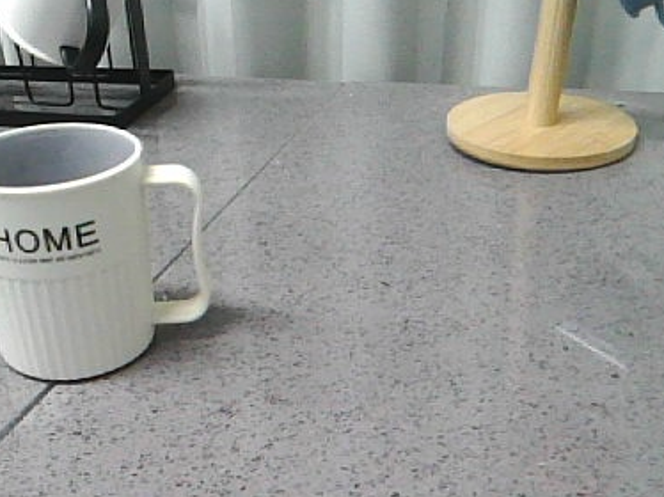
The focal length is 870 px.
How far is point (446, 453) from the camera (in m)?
0.332
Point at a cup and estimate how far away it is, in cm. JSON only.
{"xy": [48, 194], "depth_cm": 33.8}
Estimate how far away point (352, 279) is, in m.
0.459
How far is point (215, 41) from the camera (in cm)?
79.5
